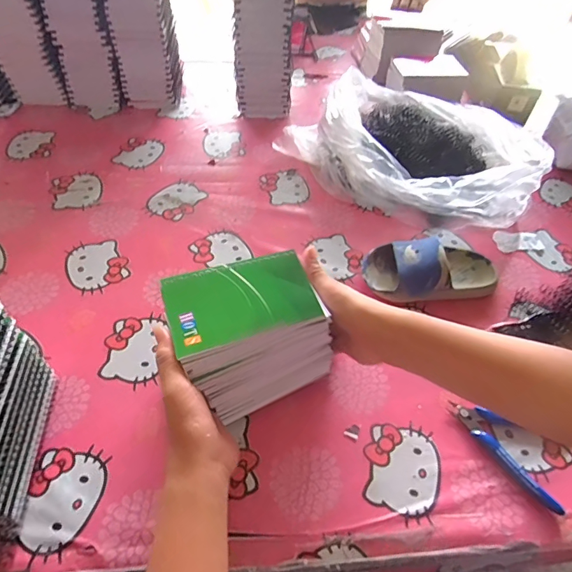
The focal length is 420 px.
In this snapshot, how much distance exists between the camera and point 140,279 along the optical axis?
54.0 cm

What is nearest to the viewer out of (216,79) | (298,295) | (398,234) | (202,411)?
(202,411)

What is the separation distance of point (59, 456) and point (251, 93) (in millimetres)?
629

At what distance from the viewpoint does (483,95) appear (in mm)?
815

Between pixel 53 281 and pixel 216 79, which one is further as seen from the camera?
pixel 216 79

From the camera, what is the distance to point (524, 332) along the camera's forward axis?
0.526 meters

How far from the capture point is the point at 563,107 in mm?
690

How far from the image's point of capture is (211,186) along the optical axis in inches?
25.75

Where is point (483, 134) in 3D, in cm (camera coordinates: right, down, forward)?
(33.0, -25.5, 67.4)

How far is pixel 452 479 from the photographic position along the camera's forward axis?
0.425m

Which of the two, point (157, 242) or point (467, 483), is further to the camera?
point (157, 242)

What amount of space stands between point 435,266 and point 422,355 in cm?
17.5

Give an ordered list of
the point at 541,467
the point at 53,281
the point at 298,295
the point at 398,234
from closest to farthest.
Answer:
the point at 298,295 < the point at 541,467 < the point at 53,281 < the point at 398,234

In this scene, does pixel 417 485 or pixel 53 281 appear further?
pixel 53 281

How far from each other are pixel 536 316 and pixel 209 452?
439mm

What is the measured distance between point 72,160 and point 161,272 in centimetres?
29.3

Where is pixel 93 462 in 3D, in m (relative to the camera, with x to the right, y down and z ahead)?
(-0.182, 0.165, 0.415)

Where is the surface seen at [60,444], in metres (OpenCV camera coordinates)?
(-0.217, 0.150, 0.421)

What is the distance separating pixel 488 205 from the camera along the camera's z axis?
580 mm

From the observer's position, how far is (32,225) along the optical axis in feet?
1.928

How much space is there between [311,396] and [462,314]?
0.220 meters

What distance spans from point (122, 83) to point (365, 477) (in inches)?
29.24

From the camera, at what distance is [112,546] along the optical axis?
375 mm
